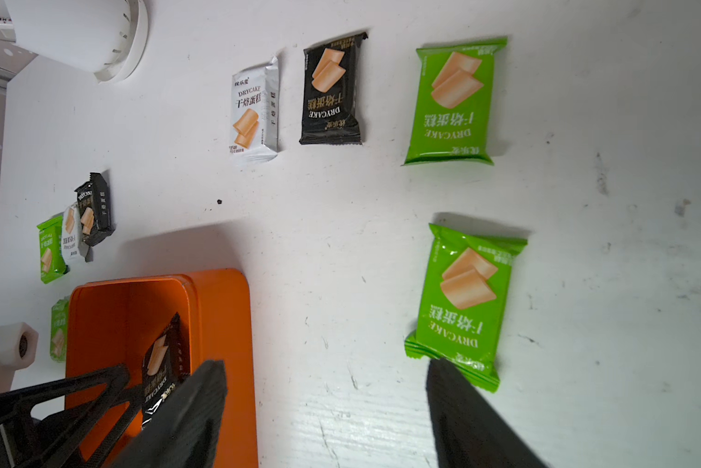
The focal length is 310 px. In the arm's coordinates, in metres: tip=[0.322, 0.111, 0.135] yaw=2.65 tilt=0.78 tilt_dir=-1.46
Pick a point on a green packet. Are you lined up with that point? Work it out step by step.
Green packet: pixel (464, 298)
Going straight down, the gripper lands at: (417, 309)
Offset right in the image: about 0.031 m
Offset up in the image: about 0.011 m
Image right, in the arm's axes = (cos(yaw), sin(yaw)) = (cos(2.65), sin(2.65)) = (-0.882, 0.472)
Image up, in the arm's axes = (-sin(yaw), cos(yaw)) = (-0.472, -0.882)
Move = offset right * image right + offset up * image up = 0.031 * (-0.882, 0.472) + 0.011 * (-0.472, -0.882) = (-0.033, 0.005) m
Goal = tip + move = (0.322, 0.111) + (-0.033, 0.005) = (0.289, 0.116) m
Distance to move = sqrt((-0.033)^2 + 0.005^2) = 0.033 m
Lined up (within 0.02 m)? 0.033 >= 0.02, so no
